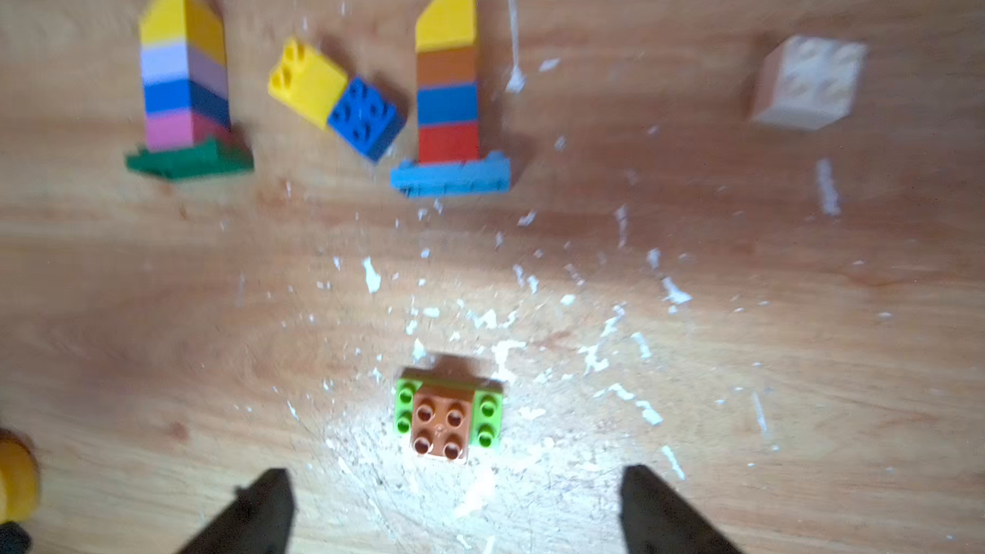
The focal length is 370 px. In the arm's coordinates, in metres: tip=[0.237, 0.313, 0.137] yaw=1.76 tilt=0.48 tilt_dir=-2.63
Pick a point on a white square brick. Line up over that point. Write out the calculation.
White square brick: pixel (810, 72)
Spot straight below the gripper: (492, 365)
Offset right in the image ≈ 0.155 m
Offset up in the image ≈ 0.145 m
Image right, in the arm's axes = (cos(yaw), sin(yaw)) = (cos(1.76), sin(1.76)) = (-0.188, 0.982)
Image up, in the arm's axes = (-sin(yaw), cos(yaw)) = (-0.982, -0.188)
Move = offset right × image right + offset up × image up = 0.155 × (-0.188, 0.982) + 0.145 × (-0.982, -0.188) = (-0.172, 0.125) m
Goal = tip + move = (0.237, 0.313) + (-0.172, 0.125) = (0.065, 0.438) m
Length of the move = √((-0.172)² + 0.125²) = 0.213 m
Lined up before the move (within 0.02 m)? 0.213 ≥ 0.02, so no
